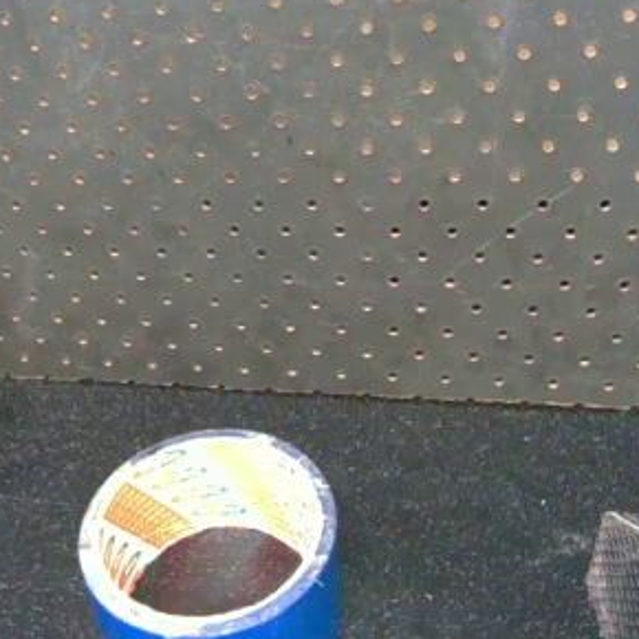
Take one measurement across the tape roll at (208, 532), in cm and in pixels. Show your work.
Physical span ≈ 8.3 cm
Opposite edges: (80, 564), (335, 560)
Span in the image = √((335 - 80)² + (564 - 560)²) = 255 px
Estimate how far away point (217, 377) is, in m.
0.398
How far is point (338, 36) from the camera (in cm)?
31.0
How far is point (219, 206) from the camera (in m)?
0.355
